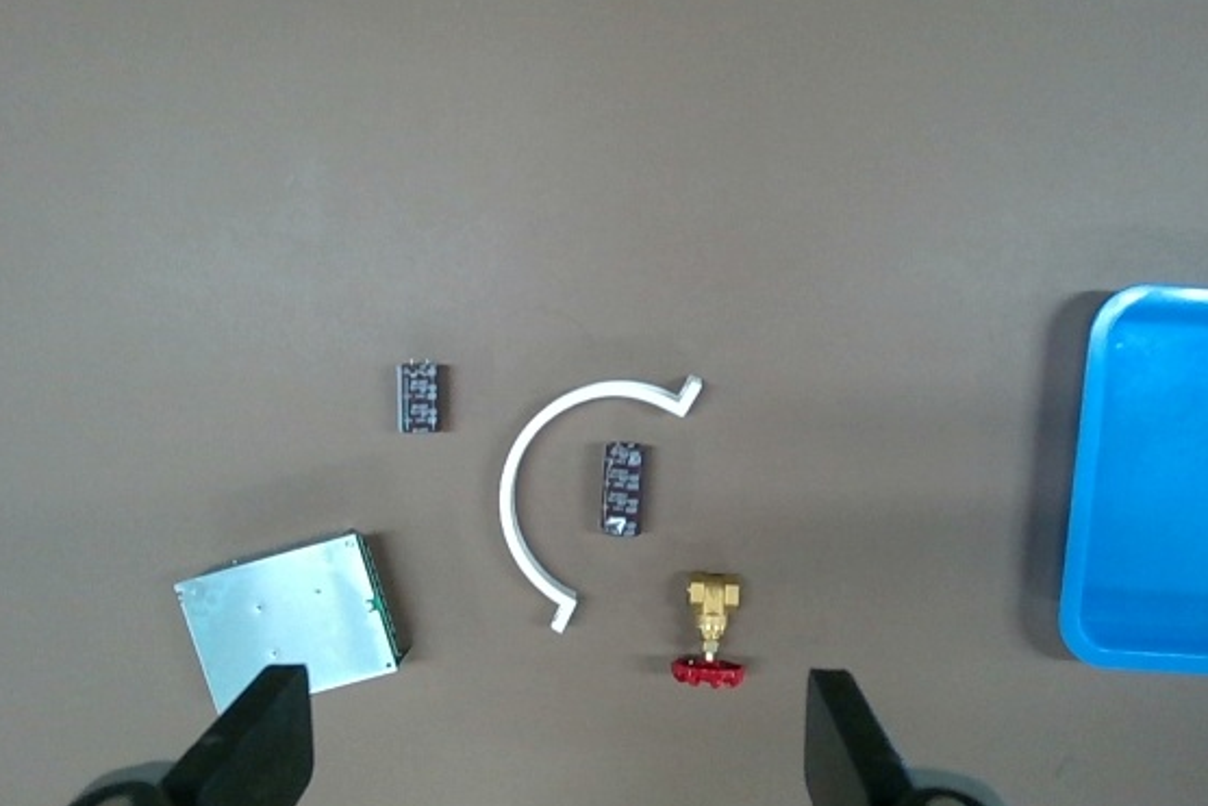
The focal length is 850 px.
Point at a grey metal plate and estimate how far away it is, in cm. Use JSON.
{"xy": [294, 611], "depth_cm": 56.7}
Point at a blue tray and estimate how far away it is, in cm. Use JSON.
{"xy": [1191, 485], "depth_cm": 59.4}
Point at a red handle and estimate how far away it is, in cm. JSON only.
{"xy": [709, 672], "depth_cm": 57.0}
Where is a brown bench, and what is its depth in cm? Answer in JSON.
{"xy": [563, 83], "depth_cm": 57.6}
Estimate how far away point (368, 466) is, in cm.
59.7
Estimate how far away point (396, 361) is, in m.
0.59
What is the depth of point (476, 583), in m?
0.60
